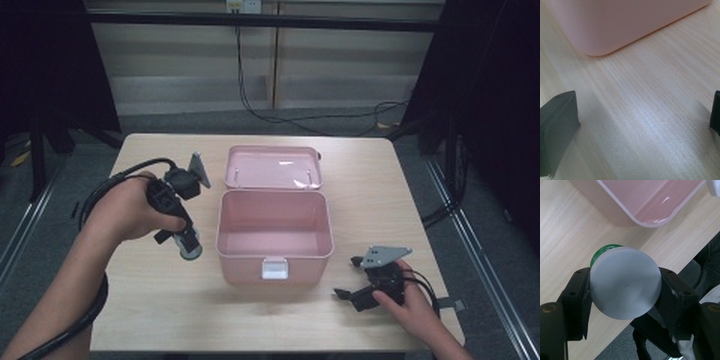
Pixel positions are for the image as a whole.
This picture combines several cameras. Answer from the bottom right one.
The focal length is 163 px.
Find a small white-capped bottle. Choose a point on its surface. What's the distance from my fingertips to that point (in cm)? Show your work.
Where the fingertips would meet: pixel (621, 280), depth ≈ 11.4 cm
Small white-capped bottle: pixel (625, 281), depth ≈ 8.9 cm
Forward = object depth - fingertip depth = 8.9 - 11.4 = -2.5 cm
Right of the fingertips ≈ 0.0 cm
Down from the fingertips ≈ -0.1 cm
Total distance = √(forward² + right² + down²) = √((-2.5)² + 0.0² + (-0.1)²) = 2.5 cm
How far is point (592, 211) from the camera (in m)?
0.252
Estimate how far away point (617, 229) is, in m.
0.264
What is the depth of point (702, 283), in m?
0.391
